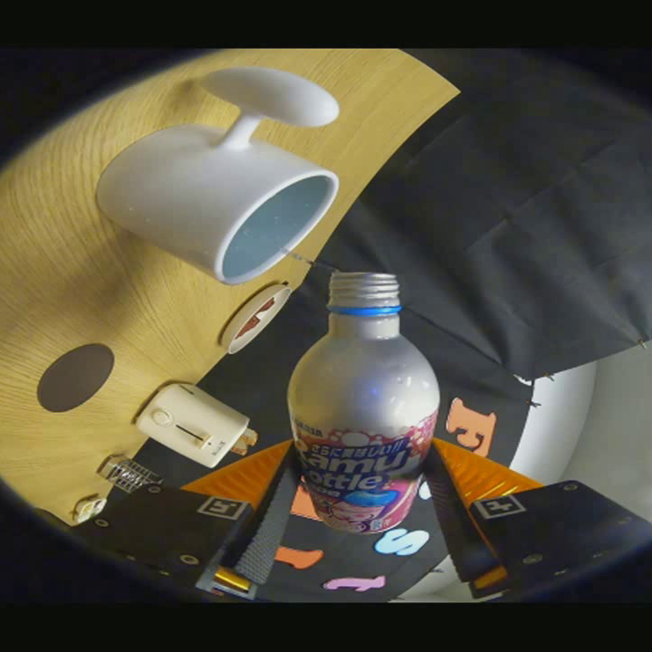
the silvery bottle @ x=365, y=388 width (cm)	5.9
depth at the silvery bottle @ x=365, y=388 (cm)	10.0
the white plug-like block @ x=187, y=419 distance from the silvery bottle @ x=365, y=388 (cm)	40.5
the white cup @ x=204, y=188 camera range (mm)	78
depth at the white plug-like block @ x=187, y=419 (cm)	38.4
